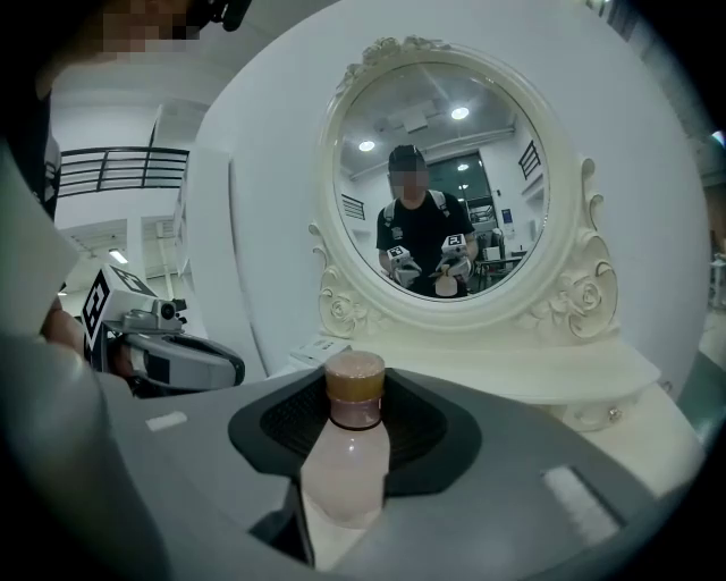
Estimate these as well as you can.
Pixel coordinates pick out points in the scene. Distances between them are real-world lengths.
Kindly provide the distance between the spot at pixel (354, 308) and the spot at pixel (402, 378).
33.4 centimetres
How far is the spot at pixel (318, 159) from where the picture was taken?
37.7 centimetres
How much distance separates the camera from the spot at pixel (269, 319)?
73.6 centimetres
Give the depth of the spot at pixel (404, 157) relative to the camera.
31.0 centimetres
